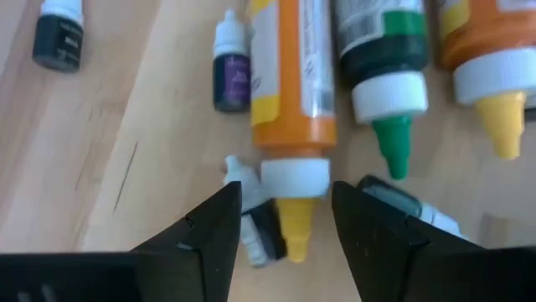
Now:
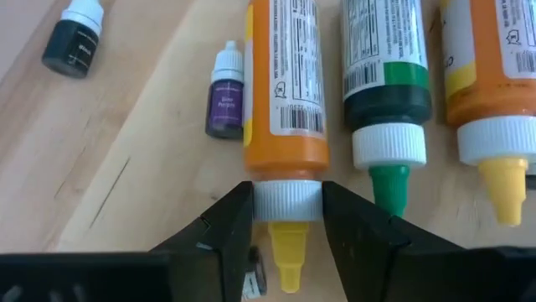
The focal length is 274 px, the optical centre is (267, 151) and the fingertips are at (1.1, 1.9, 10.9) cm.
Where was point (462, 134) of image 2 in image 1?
[458, 76]
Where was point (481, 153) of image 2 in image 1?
[478, 92]
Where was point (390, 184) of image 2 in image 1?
[393, 136]
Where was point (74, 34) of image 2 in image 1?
[58, 29]
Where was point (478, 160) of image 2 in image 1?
[475, 100]
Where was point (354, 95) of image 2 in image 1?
[352, 50]
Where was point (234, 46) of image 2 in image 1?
[234, 16]
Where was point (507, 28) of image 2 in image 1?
out of view
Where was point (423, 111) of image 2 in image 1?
[420, 59]
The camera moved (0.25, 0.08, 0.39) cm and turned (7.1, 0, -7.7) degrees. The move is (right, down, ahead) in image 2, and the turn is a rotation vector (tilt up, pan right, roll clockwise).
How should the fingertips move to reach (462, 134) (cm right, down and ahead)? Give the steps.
In image 1: (458, 76)
Lens distortion: small
Corrected for the turn = (458, 76) rotated by (-7.1, 0, 7.7) degrees = (460, 137)
Shift in y = 137 − 134 = 3 px, too small to triangulate
Depth ≈ 11.3 cm
Right of the camera ≈ 8.2 cm
Down from the camera ≈ -0.7 cm
From the fingertips = (right, down, depth) − fingertips = (8.2, -0.7, 11.3) − (1.1, 1.9, 10.9) = (7.1, -2.6, 0.4) cm
Between the fingers? no
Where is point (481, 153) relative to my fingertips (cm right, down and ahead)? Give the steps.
In image 1: (478, 92)
Lens distortion: small
Corrected for the turn = (478, 92) rotated by (-7.1, 0, 7.7) degrees = (479, 155)
Shift in x = 479 − 481 = -2 px, too small to triangulate
Depth ≈ 10.7 cm
Right of the camera = (x − centre x) × depth ÷ focal length = (481 − 267) × 10.7 ÷ 274 = 8.4 cm
Down from the camera = (y − centre y) × depth ÷ focal length = (153 − 151) × 10.7 ÷ 274 = 0.1 cm
From the fingertips = (right, down, depth) − fingertips = (8.4, 0.1, 10.7) − (1.1, 1.9, 10.9) = (7.3, -1.8, -0.2) cm
Between the fingers? no
